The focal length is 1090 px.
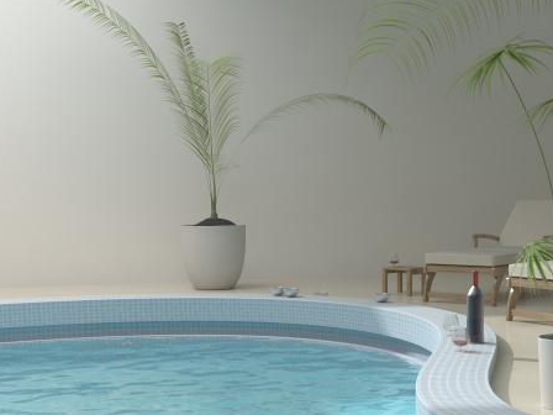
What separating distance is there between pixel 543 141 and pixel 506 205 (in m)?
0.88

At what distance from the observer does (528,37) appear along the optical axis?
12.8m

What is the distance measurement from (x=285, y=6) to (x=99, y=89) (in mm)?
2209

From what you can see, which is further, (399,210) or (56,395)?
(399,210)

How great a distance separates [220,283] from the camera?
1097 centimetres

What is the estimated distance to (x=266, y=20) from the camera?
12178 millimetres

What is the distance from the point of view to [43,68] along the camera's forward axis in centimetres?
1174

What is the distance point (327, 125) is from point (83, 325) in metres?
4.03

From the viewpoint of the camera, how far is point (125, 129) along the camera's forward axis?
469 inches

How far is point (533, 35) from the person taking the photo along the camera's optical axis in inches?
503

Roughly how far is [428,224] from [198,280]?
3.03m

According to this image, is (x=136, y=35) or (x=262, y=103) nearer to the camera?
(x=136, y=35)

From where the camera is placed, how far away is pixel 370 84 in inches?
489

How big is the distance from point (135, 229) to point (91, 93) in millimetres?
1485

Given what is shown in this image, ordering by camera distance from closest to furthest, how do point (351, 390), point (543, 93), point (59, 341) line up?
1. point (351, 390)
2. point (59, 341)
3. point (543, 93)

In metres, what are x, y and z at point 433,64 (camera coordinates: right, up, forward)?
(1.79, 1.61, 12.54)

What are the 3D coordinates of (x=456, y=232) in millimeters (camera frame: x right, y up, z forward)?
(2085, -290, 12631)

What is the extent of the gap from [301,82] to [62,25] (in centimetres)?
259

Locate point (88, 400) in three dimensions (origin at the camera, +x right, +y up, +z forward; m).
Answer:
(-1.14, -1.18, 6.68)

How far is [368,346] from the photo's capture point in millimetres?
8633

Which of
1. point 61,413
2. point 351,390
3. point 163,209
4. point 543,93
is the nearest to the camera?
point 61,413

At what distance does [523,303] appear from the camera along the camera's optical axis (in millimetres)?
9309

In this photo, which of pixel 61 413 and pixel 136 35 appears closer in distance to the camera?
pixel 61 413
